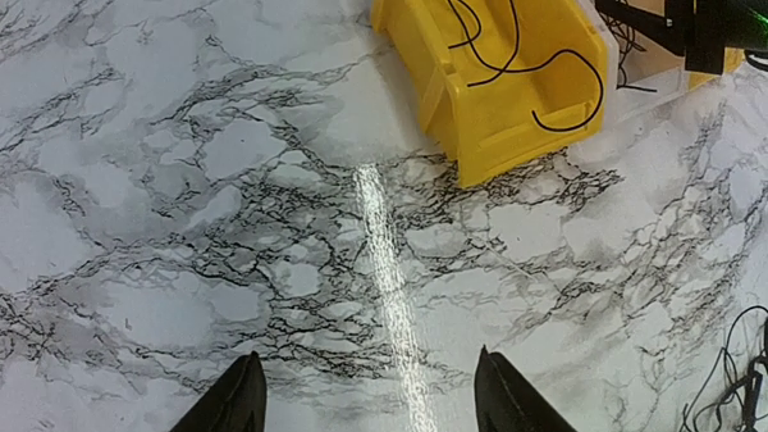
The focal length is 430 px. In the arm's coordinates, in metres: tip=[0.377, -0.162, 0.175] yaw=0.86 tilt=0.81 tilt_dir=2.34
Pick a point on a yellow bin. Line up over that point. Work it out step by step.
Yellow bin: at (456, 112)
Spot straight below the gripper: (346, 339)
Gap right in the image ≈ 0.062 m
Gap up in the image ≈ 0.127 m
Image right, in the arm's axes = (cos(yaw), sin(yaw)) = (cos(0.86), sin(0.86)) = (0.652, 0.758)
Image up, in the arm's axes = (-sin(yaw), cos(yaw)) = (-0.758, 0.652)
Move = gap right × image right + gap up × image up = 0.062 × (0.652, 0.758) + 0.127 × (-0.758, 0.652) = (-0.056, 0.130) m
Goal = tip + move = (0.377, -0.162) + (-0.056, 0.130) = (0.321, -0.032) m
Distance to move = √((-0.056)² + 0.130²) = 0.142 m
Lined up to begin with (within 0.02 m)? 0.142 ≥ 0.02, so no
